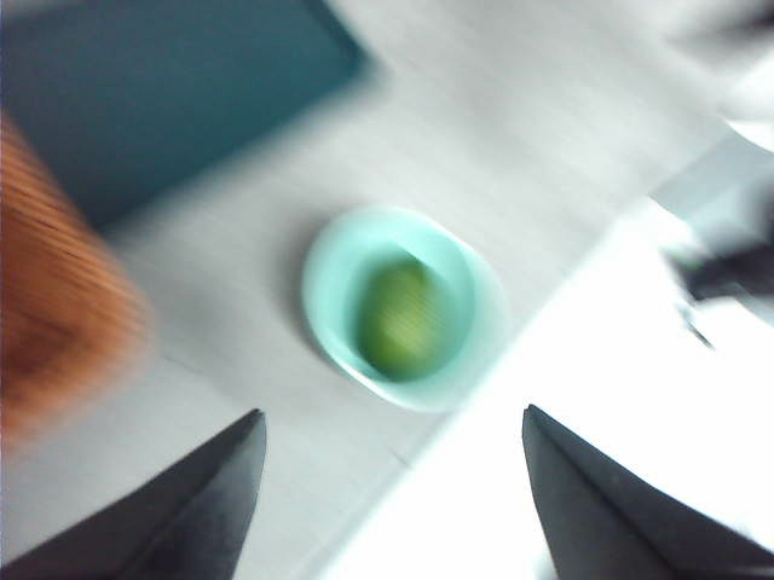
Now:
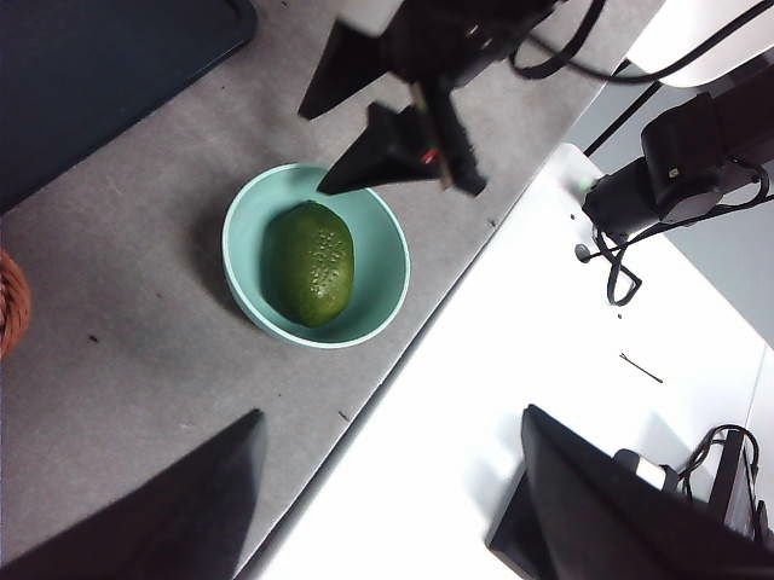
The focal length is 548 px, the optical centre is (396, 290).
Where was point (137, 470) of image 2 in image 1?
hidden
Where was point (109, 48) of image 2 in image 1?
[230, 84]
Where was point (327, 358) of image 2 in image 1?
[387, 404]
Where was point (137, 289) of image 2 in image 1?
[223, 313]
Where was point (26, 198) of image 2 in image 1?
[137, 216]
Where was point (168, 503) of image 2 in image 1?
on the gripper
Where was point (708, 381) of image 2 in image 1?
out of view
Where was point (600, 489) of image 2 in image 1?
on the gripper
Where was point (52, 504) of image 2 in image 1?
hidden
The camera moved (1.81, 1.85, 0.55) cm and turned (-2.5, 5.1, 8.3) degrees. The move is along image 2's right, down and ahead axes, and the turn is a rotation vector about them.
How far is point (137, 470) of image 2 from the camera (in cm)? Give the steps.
Same point in image 1: hidden, so can't triangulate
Estimated depth ≈ 30.8 cm
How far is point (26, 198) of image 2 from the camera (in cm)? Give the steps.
Same point in image 1: (137, 216)
Lens distortion: small
Corrected for the turn = (137, 216) rotated by (2.5, -5.1, -8.3) degrees = (63, 231)
Parallax in x = 63 - 26 = 37 px
Pixels from centre = 63 - 396 = -333 px
Depth = (focal length × move right - pixels from centre × move ahead) / parallax = (548 × 1.81 - (-333) × 0.55) / 37 = (991.88 - (-183.15)) / 37 = 1175.03 / 37 = 31.8 cm
